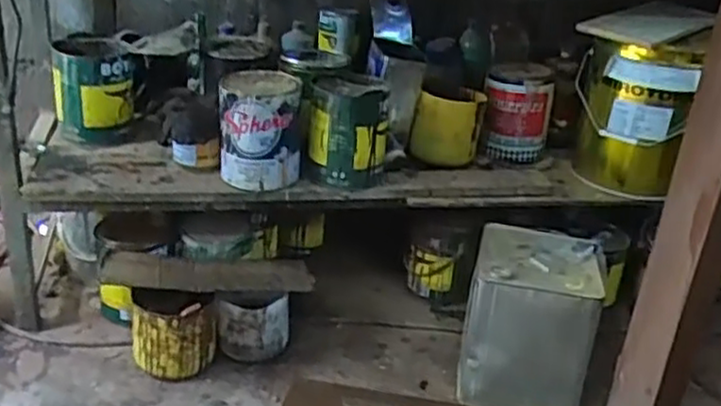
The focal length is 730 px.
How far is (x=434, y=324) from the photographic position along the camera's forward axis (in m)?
1.744

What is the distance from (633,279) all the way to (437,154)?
57.0cm

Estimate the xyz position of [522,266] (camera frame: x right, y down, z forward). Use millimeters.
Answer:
(320, 126, 1434)

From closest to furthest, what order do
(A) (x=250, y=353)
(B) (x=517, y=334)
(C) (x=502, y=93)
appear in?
(B) (x=517, y=334) → (A) (x=250, y=353) → (C) (x=502, y=93)

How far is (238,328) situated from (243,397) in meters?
0.138

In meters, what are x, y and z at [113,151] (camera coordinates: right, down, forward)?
(-0.546, -0.114, 1.605)

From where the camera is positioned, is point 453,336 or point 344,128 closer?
point 344,128

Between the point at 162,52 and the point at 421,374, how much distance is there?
0.899 meters

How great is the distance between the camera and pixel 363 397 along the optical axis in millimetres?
653

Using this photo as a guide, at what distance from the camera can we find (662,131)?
1592 mm

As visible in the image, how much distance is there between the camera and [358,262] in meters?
1.963

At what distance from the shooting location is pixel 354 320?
1.767 meters

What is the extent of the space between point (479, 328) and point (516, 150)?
580 mm

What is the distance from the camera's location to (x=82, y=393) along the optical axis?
143.0 cm

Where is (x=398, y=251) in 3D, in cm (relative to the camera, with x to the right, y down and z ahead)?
(10.3, 13.1, 195.7)

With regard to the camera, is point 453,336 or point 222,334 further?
point 453,336

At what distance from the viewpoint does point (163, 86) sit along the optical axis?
1836 millimetres

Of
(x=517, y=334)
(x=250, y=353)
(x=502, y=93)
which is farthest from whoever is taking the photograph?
(x=502, y=93)

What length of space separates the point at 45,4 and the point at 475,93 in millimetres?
1085

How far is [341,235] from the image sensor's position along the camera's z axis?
1926 mm

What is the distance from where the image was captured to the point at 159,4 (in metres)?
1.891

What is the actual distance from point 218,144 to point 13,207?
0.431 metres

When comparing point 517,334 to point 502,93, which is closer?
point 517,334
